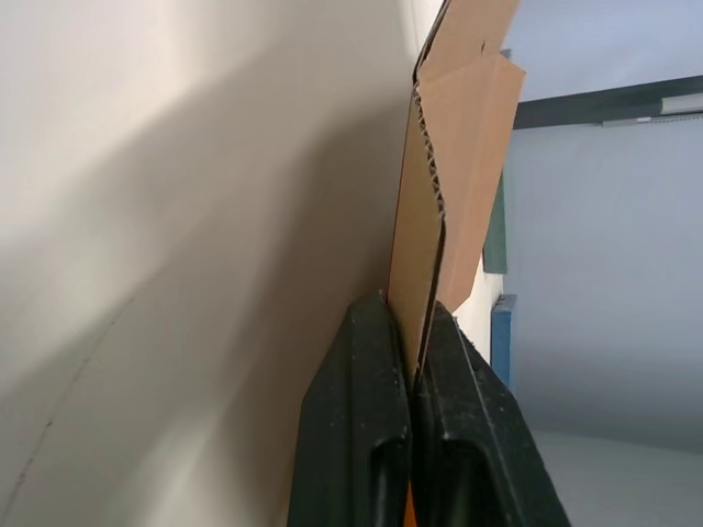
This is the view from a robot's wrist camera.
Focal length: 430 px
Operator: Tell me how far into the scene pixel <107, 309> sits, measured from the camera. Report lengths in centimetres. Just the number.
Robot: 7.2
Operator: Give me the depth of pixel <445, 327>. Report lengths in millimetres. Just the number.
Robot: 74
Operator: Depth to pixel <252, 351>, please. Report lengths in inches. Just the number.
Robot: 3.8
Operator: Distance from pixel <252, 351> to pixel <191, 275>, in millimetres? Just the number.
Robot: 24
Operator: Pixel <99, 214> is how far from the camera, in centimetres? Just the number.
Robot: 7.1
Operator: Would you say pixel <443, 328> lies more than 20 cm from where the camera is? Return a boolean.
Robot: false
